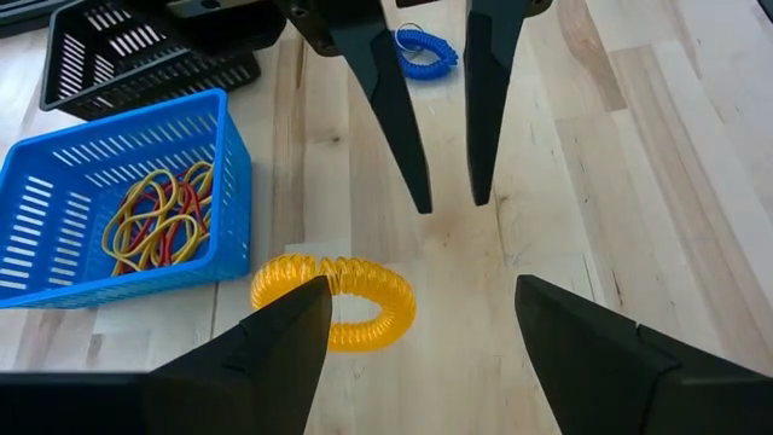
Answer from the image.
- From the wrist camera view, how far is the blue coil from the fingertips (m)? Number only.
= 0.231
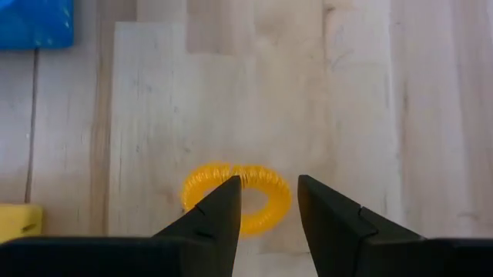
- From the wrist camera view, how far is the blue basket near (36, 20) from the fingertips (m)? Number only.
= 0.130
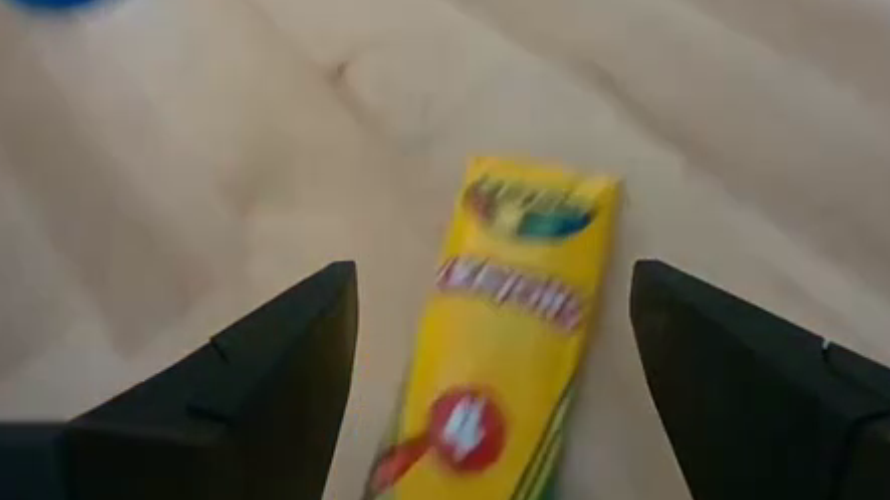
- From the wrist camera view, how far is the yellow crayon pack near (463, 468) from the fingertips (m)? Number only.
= 0.034
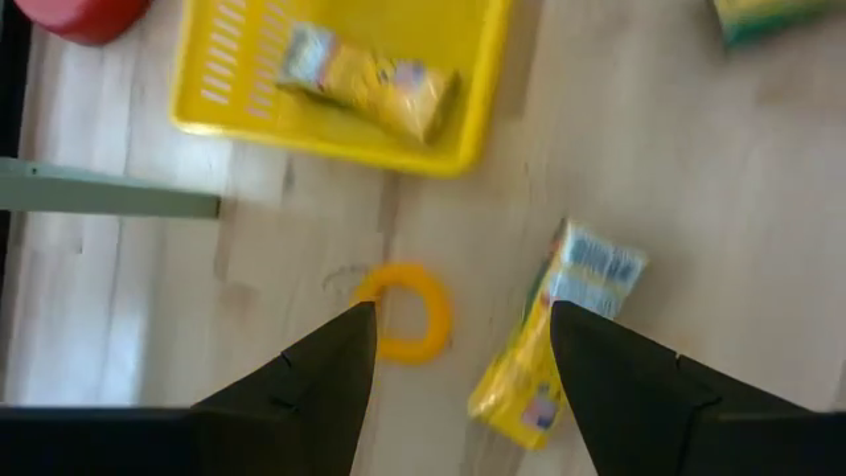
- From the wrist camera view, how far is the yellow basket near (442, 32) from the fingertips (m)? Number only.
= 0.155
